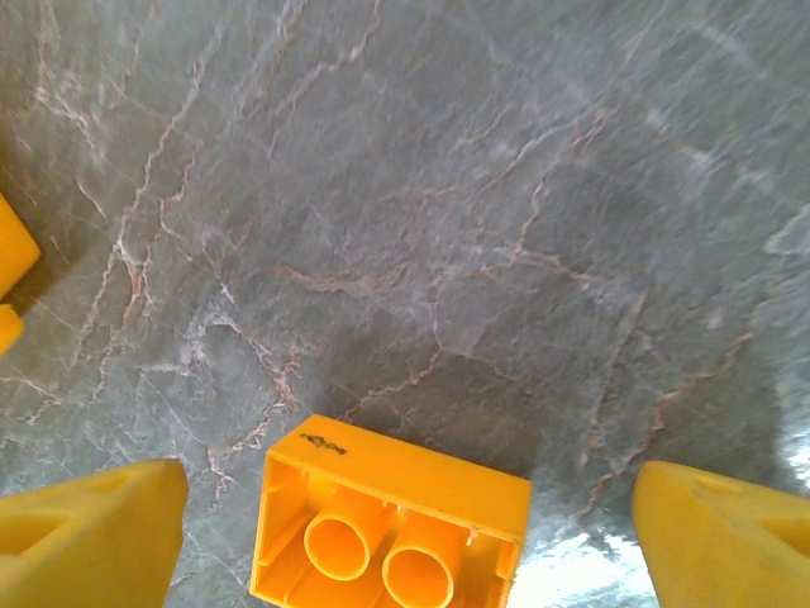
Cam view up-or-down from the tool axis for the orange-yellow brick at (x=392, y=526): down
